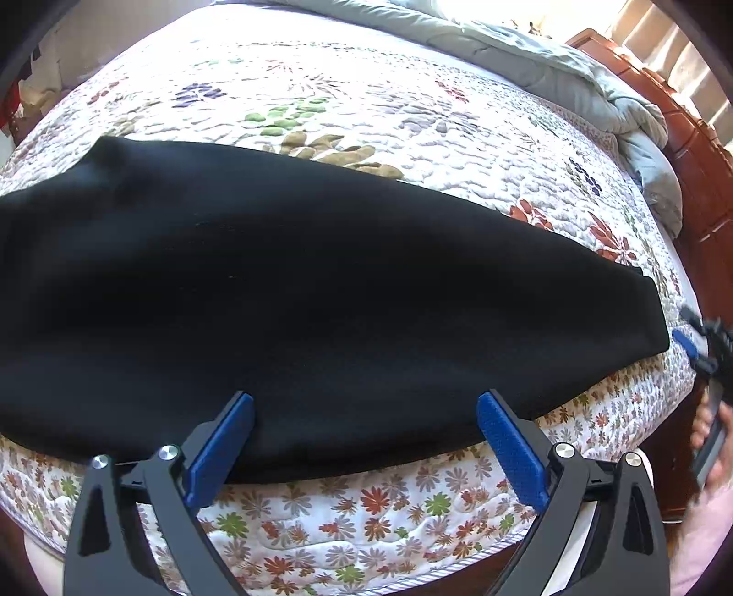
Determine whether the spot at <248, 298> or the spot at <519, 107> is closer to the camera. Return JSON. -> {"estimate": "spot at <248, 298>"}
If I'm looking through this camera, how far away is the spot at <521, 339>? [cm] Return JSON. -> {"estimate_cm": 15.2}
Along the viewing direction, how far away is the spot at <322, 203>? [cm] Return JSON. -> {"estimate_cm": 13.7}
